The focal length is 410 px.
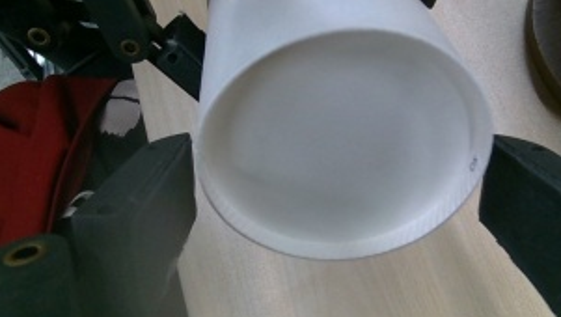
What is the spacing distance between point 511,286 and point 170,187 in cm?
12.7

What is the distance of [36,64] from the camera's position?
118.8 centimetres

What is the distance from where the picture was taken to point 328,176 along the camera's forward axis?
7.0 cm

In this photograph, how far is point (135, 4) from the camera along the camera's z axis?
0.316ft

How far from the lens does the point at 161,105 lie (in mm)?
216

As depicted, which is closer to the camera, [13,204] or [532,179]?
[532,179]

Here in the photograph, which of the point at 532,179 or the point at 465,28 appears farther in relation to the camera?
the point at 465,28

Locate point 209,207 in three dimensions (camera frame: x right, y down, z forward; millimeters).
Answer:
(-33, 23, 195)

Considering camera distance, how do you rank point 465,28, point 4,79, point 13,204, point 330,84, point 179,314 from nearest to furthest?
point 330,84 < point 465,28 < point 179,314 < point 13,204 < point 4,79

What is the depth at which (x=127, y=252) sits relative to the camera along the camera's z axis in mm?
75

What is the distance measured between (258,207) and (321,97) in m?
0.03

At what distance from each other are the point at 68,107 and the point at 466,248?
0.29m

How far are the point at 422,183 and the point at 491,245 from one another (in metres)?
0.10

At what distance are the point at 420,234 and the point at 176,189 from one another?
0.05 metres

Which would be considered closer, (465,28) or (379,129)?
(379,129)

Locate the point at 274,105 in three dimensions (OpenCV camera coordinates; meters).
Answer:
(-0.001, -0.008, 0.063)

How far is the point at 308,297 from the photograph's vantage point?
0.17 m

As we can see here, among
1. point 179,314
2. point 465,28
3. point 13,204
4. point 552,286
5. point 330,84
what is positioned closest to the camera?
point 330,84

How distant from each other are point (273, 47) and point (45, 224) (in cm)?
25.0

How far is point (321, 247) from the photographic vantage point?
8.9cm

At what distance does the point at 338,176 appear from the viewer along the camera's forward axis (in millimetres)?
70

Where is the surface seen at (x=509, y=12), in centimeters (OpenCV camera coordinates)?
(9.4, -6.0, 15.7)

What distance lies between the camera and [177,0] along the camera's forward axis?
0.738ft
